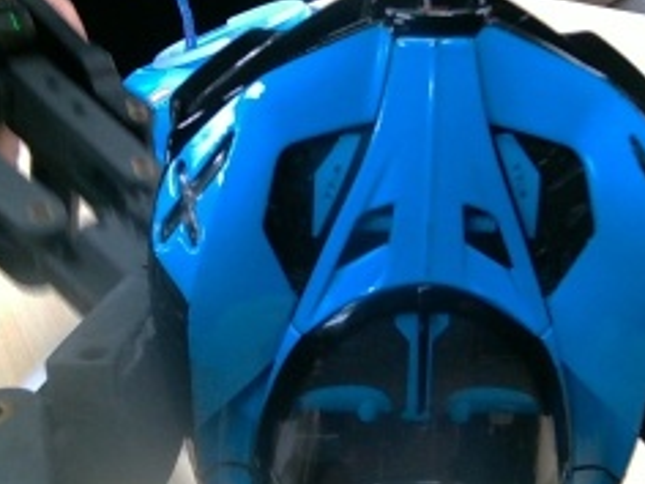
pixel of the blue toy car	427,261
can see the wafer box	no
